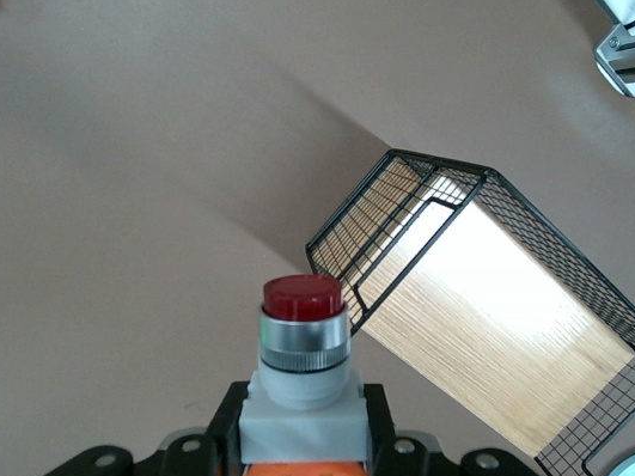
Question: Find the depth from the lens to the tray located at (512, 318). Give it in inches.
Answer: 17 in

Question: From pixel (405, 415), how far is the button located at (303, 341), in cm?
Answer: 55 cm

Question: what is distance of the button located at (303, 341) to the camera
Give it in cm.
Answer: 13 cm

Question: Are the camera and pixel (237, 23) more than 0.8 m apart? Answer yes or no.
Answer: no

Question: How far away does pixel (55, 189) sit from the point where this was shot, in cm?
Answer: 51 cm

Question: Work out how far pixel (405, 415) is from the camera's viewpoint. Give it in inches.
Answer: 24 in

